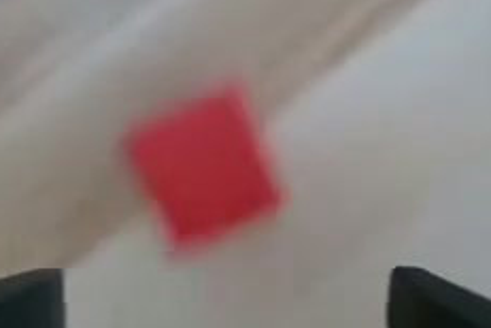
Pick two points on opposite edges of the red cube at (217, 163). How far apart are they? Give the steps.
True span ≈ 3.0 cm
Edges: (147, 196), (263, 142)
Span in the image = √((263 - 147)² + (196 - 142)²) = 128 px
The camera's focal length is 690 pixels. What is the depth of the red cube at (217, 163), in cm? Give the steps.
Depth = focal length · true span / span in the image = 690 · 3.0 / 128 = 16.2 cm
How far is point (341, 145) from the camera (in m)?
0.185
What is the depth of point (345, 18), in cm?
18.3
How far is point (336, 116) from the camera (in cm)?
18.5
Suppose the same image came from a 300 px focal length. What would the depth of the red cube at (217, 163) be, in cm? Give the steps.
Depth = focal length · true span / span in the image = 300 · 3.0 / 128 = 7.0 cm
